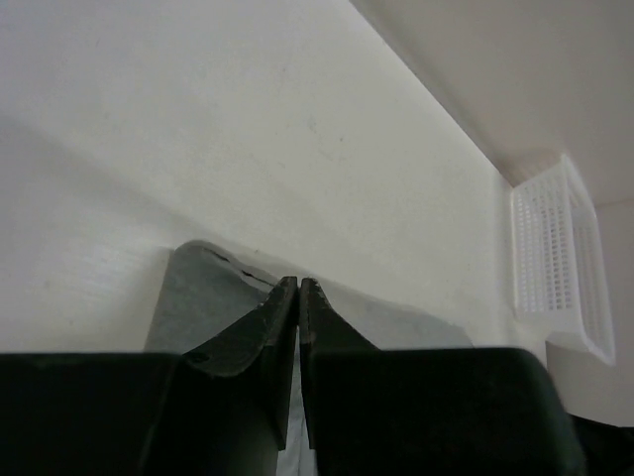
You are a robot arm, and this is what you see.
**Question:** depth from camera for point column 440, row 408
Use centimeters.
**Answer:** About 3.1 centimeters.

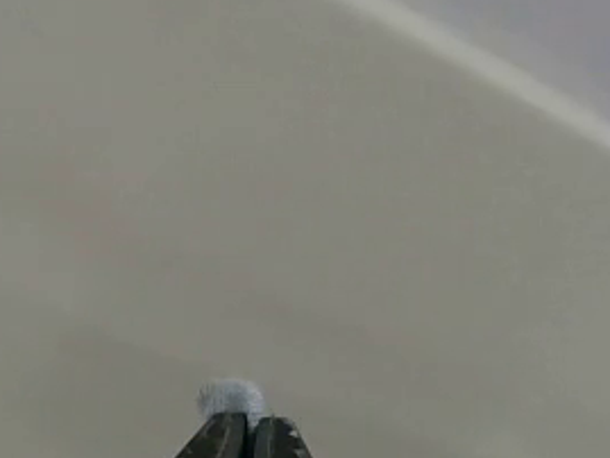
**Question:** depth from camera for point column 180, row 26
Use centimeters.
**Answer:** About 39.8 centimeters.

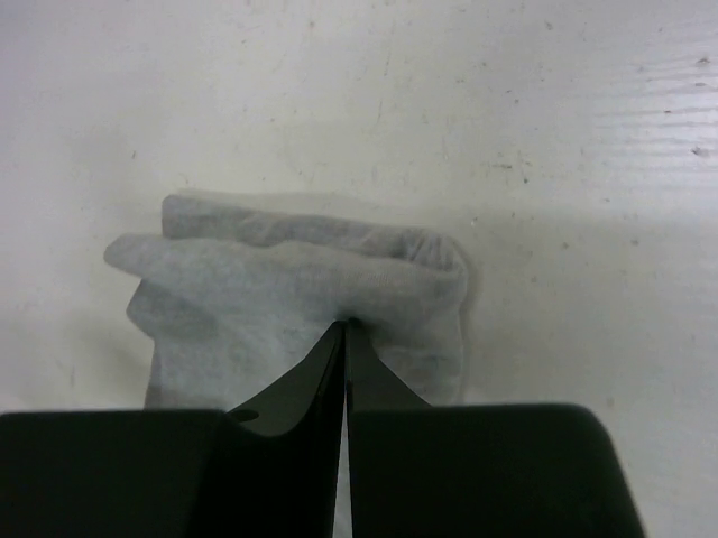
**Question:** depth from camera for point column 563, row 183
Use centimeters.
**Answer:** About 13.6 centimeters.

